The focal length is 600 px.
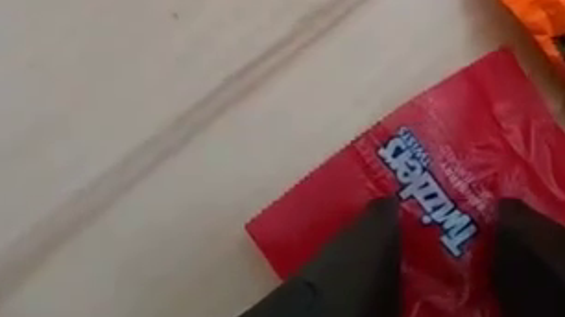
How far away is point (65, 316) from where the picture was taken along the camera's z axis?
3.42 inches

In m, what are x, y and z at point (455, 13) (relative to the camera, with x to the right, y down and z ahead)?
(0.028, -0.024, 0.094)

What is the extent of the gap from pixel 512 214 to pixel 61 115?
0.068 meters

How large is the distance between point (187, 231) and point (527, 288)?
0.049 metres

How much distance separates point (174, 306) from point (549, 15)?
74 mm

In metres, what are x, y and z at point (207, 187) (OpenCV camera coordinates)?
(-0.010, 0.004, 0.088)

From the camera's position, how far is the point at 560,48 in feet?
0.312

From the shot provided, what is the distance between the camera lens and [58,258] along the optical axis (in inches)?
3.42

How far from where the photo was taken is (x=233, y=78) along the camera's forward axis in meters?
0.090

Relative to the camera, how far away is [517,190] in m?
0.090

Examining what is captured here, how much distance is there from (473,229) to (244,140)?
0.038m

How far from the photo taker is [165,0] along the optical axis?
0.300 ft

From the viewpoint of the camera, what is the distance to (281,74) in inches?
3.57

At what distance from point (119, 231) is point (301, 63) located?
0.035 m

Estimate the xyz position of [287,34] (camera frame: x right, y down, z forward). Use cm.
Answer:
(0.1, -1.9, 9.2)

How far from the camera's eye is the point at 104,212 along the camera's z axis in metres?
0.088

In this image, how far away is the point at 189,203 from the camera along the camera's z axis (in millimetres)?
88

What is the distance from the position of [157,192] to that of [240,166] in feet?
0.039
